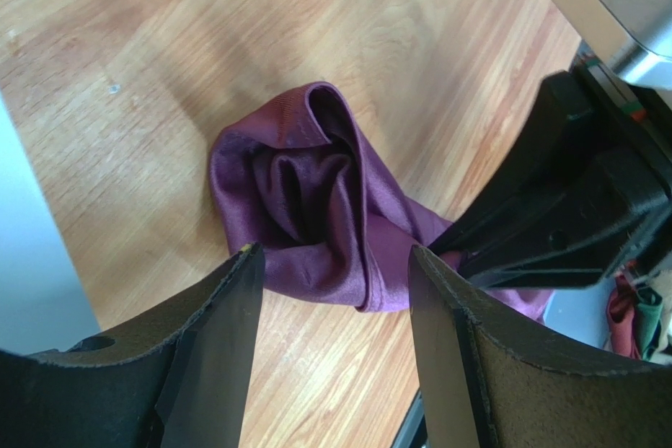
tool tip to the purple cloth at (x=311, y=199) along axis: 4 cm.
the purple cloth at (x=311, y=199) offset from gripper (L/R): Left 1 cm.
